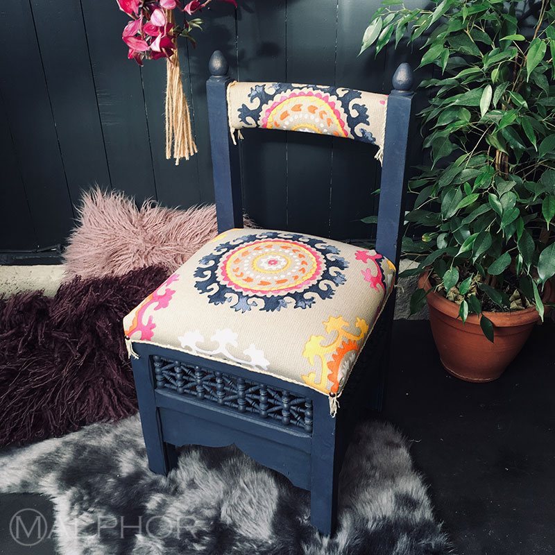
I want the depth gap: how far behind the blue painted wooden chair located at (277,304) is the pink fluffy cushion located at (134,236)? A rough figure will do. Answer in a sentence. That's about 54 cm.
Am I right that the hanging rope located at (177,111) is closer to the camera than the point at (269,187), or not? Yep
Estimate, in the real 3D scene, the distance from the blue painted wooden chair located at (277,304) to the hanging rope located at (177,111). A rough figure will do. Tell me briefly. Around 53 cm, point to point.
how far away is the chair backrest located at (318,119) from the camera in this shot
A rough figure will do. Tell me briefly. Depth: 170 cm.
What distance is the chair seat cushion located at (271,306) from the camera at? A rough figure will do. Tell me briefly. Looks like 155 cm.
How far off is the point at (501,421) from whoever took this picture? A rough figure will do. Tell me briefly. About 194 cm.
What depth would a depth sensor at the camera report for the point at (313,329)? A rough figure will do. Answer in a sentence. I'd estimate 152 cm.
